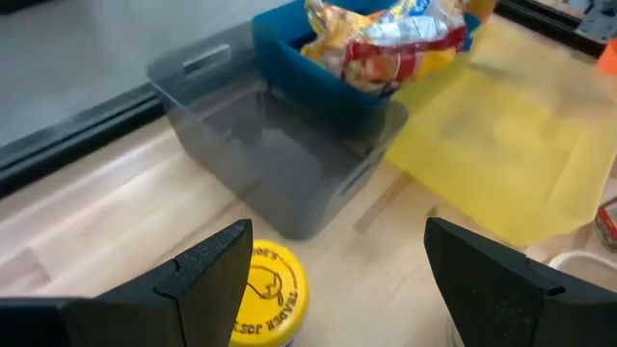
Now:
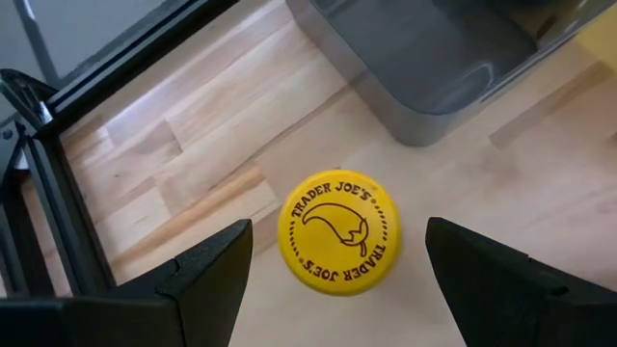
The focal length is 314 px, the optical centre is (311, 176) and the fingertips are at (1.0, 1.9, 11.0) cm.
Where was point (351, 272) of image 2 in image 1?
[273, 321]
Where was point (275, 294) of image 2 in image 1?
out of view
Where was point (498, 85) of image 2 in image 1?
[347, 181]
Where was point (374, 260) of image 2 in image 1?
[290, 306]
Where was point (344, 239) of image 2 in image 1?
[262, 293]
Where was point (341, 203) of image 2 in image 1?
[256, 264]
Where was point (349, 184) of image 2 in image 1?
[261, 250]
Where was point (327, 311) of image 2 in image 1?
out of view
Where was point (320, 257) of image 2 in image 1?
[244, 316]
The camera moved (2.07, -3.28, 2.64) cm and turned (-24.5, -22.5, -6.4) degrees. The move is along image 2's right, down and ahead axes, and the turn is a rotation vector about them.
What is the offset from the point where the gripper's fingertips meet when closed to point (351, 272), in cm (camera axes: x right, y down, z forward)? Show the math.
In image 1: (273, 321)
Lens distortion: small
Corrected for the turn = (273, 321) rotated by (24.5, 22.5, 6.4) degrees = (390, 180)
Parallax in y = 180 − 272 = -92 px
Pixels from centre = 180 − 176 = 4 px
Depth = (focal length × move down − pixels from centre × move ahead) ÷ parallax = (314 × (-3.28) − 4 × 2.64) ÷ (-92) = (-1029.92 − 10.56) ÷ (-92) = -1040.48 ÷ (-92) = 11.3 cm
Right of the camera = (x − centre x) × depth ÷ focal length = (351 − 311) × 11.3 ÷ 314 = 1.4 cm
Down from the camera = (y − centre y) × depth ÷ focal length = (272 − 176) × 11.3 ÷ 314 = 3.5 cm
Offset = (right, down, depth) − fingertips = (1.4, 3.5, 11.3) − (1.0, 1.9, 11.0) = (0.4, 1.6, 0.3) cm
Between the fingers? maybe
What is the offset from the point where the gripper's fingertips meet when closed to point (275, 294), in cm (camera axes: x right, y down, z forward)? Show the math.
In image 1: out of view, so can't triangulate
Depth by eye ≈ 22.6 cm
Right of the camera = (x − centre x) × depth ÷ focal length = (275 − 311) × 22.6 ÷ 314 = -2.6 cm
Down from the camera = (y − centre y) × depth ÷ focal length = (294 − 176) × 22.6 ÷ 314 = 8.5 cm
Offset = (right, down, depth) − fingertips = (-2.6, 8.5, 22.6) − (1.0, 1.9, 11.0) = (-3.6, 6.6, 11.6) cm
Between the fingers? no
